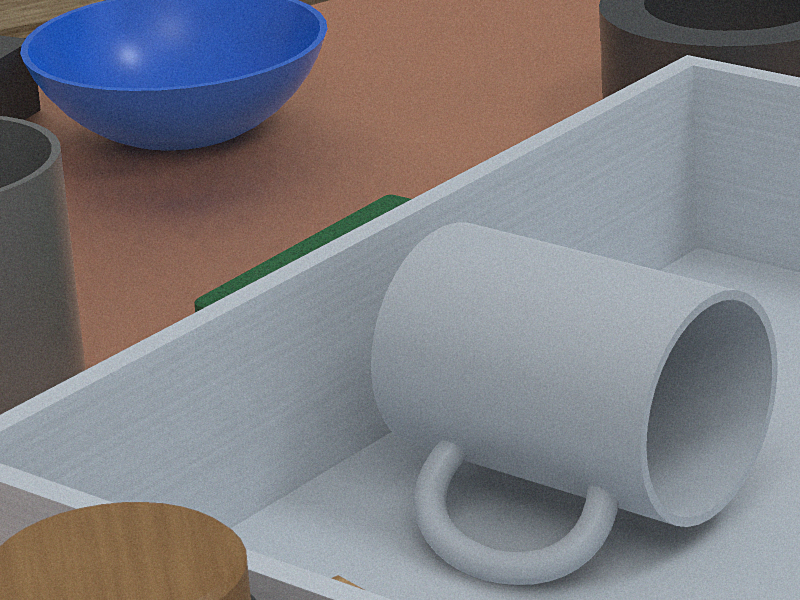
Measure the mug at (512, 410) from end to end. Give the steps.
Actual size ≈ 12.0 cm
Edges: (371, 375), (750, 470)
Size in pixels = √((750 − 371)² + (470 − 375)²) = 391 px
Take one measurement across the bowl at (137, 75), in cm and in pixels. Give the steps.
Actual size ≈ 11.4 cm
Edges: (31, 75), (308, 75)
Size in pixels = 308 − 31 = 277 px
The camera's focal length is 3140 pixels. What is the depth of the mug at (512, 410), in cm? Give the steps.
Distance from the camera = focal length × actual size / size in pixels = 3140 × 12.0 / 391 = 96.4 cm
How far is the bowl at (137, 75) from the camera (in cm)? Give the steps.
Distance from the camera = focal length × actual size / size in pixels = 3140 × 11.4 / 277 = 129.2 cm
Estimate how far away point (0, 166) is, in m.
1.10
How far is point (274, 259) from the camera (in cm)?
111.9
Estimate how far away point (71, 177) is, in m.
1.28
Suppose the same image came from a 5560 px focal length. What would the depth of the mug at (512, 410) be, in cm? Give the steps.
Distance from the camera = focal length × actual size / size in pixels = 5560 × 12.0 / 391 = 170.6 cm
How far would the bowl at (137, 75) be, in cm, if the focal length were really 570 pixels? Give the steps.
Distance from the camera = focal length × actual size / size in pixels = 570 × 11.4 / 277 = 23.5 cm
